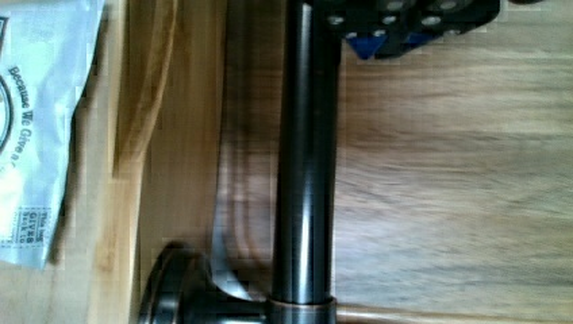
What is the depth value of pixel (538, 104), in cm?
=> 21.4 centimetres
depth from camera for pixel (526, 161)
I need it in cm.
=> 21.2 centimetres
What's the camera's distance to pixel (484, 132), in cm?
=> 21.5 centimetres
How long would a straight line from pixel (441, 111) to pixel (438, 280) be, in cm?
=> 8.6 centimetres
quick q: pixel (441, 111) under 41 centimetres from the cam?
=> yes
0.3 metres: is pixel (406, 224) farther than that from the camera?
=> no
